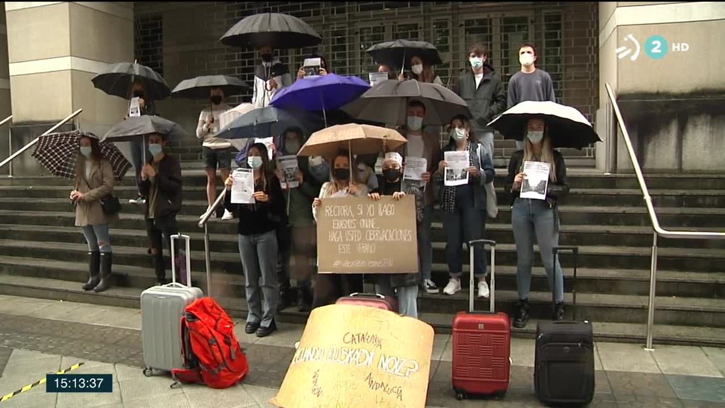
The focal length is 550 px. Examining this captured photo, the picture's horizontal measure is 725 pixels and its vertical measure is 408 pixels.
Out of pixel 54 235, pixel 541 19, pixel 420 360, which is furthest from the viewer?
pixel 541 19

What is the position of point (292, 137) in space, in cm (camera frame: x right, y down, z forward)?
(-72, -68, 569)

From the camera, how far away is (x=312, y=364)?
382 centimetres

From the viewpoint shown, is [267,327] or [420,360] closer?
[420,360]

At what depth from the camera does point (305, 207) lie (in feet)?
19.3

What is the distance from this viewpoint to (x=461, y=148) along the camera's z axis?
18.2 ft

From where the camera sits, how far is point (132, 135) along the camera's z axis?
6387 mm

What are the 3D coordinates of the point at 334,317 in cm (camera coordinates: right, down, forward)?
(-20, 80, 392)

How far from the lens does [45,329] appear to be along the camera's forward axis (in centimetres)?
622

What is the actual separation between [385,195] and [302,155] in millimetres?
822

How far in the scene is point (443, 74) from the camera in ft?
37.4

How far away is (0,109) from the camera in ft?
46.8

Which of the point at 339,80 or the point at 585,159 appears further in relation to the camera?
the point at 585,159

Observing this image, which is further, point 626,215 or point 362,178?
point 626,215

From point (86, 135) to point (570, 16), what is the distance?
28.3 ft

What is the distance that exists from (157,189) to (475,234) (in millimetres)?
3747

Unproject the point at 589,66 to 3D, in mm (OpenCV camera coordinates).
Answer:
(4243, -2569, 10344)

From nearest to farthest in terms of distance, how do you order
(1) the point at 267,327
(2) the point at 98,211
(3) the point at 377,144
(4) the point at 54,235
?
(3) the point at 377,144
(1) the point at 267,327
(2) the point at 98,211
(4) the point at 54,235

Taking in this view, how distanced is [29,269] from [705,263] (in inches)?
347

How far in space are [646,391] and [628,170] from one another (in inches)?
167

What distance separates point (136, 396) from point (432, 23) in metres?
9.31

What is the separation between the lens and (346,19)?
12.0 m

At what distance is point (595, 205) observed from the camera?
23.1 ft
